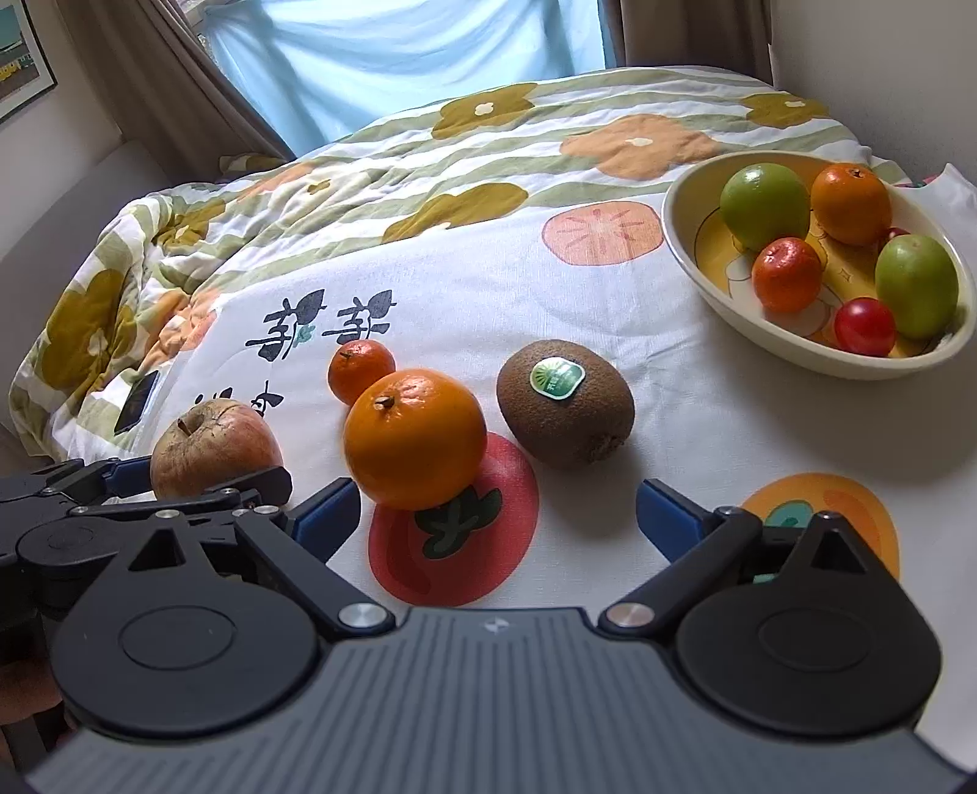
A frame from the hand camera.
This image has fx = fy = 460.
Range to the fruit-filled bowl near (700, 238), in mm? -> 247 millimetres
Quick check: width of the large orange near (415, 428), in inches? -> 2.3 inches
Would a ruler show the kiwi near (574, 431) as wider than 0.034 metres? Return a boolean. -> true
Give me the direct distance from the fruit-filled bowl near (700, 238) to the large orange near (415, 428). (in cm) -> 20.1 centimetres
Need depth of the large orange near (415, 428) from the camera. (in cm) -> 16.9 centimetres
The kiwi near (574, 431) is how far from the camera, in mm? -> 167 millimetres
